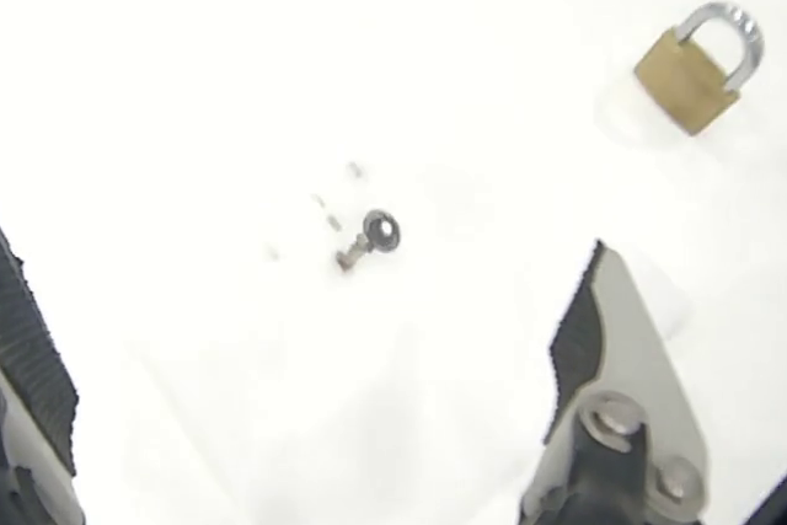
Q: If this shot were printed on clear film and looked at from the back, would the key at [378, 234] appear on the left or right of the brass lock?
A: right
Q: Suppose a calibration error shifted a marker from the brass lock to the key at [378, 234]. In which direction is the shift, left or right?
A: left
Q: After mirroring the image left-to-right, which would appear higher, the brass lock or the key at [378, 234]?
A: the brass lock
